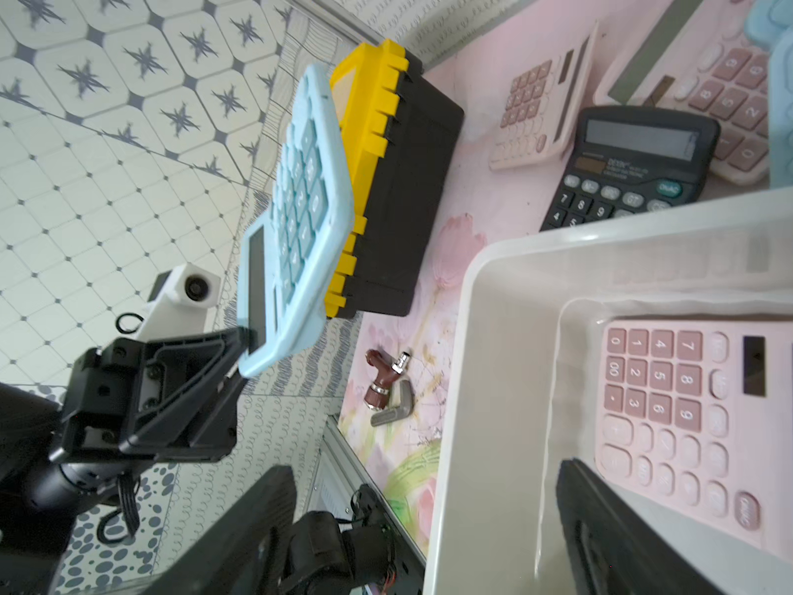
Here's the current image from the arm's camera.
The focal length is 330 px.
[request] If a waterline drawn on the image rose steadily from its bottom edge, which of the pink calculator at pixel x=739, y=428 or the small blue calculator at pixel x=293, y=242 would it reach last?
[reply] the small blue calculator
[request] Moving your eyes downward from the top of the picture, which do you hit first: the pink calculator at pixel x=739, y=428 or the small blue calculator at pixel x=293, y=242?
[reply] the small blue calculator
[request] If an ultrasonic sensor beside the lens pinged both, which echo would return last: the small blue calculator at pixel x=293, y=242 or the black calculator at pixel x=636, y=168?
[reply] the black calculator
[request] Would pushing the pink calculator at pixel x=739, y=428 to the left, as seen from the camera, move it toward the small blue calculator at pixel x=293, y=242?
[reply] yes
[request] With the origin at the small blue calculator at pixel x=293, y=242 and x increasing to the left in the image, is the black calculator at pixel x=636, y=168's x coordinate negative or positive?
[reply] negative
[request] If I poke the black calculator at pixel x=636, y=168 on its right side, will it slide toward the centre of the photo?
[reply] yes
